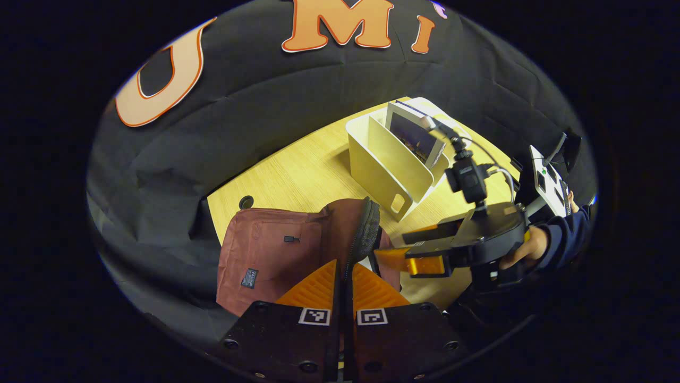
What's the range from the camera to point column 286, row 185? Give it in inches. Tell me briefly.
Depth: 20.7 inches.
In terms of distance to the camera, which is greater: point column 324, row 177 or point column 328, row 282? Tell me briefly.
Looks like point column 324, row 177.
For point column 331, row 181 and point column 220, row 102, which is farther from the camera? Answer in a sentence.
That's point column 331, row 181.
How far is it from point column 247, row 234 over to point column 331, row 181? Give it in inches. Tell me briefly.
Approximately 12.0 inches.
Looking at this photo, what's the depth of point column 367, row 315? Give it in inches. Tell me briefly.
Around 2.4 inches.
Guess how far point column 247, row 234 is from the lens. Give it in inches. Tell me briefly.
13.1 inches from the camera.
